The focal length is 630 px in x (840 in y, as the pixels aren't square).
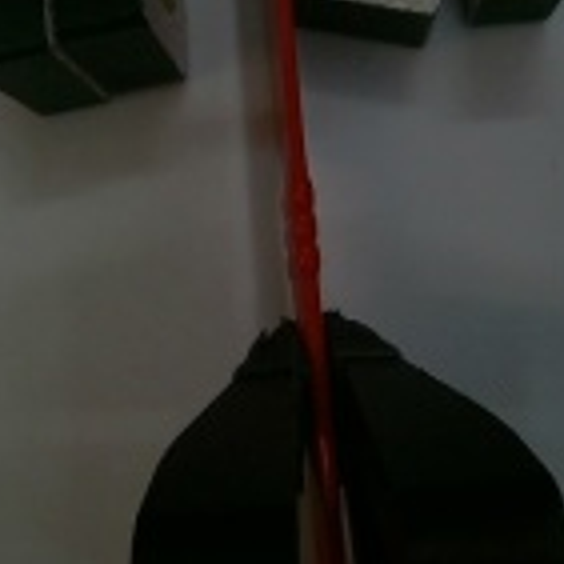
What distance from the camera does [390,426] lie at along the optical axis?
89 mm

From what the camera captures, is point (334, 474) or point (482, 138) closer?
point (334, 474)

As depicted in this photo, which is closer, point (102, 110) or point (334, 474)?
point (334, 474)

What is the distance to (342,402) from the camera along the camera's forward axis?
0.110 metres

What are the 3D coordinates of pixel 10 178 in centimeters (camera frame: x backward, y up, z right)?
(-17.3, 2.2, -7.5)

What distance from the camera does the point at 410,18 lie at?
0.141 meters

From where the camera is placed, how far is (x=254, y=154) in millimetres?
165

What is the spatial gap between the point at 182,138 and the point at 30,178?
43 mm

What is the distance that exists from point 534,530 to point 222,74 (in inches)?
4.82

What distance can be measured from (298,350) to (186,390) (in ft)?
0.197

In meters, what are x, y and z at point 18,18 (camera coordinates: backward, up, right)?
(-0.130, 0.042, -0.055)

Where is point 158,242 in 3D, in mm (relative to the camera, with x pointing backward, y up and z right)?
(-168, 8, -33)

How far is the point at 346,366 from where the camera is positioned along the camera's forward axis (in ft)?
0.352

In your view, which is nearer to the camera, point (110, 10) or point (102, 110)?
point (110, 10)

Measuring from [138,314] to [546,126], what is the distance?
0.370 ft

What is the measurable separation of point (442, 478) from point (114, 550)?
4.55 inches

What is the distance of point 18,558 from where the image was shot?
0.170 m

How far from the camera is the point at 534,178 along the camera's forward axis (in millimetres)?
159

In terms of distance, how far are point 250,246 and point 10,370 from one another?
7.1cm

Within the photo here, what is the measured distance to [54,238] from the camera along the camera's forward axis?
17.1cm

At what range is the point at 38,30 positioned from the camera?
0.130 metres
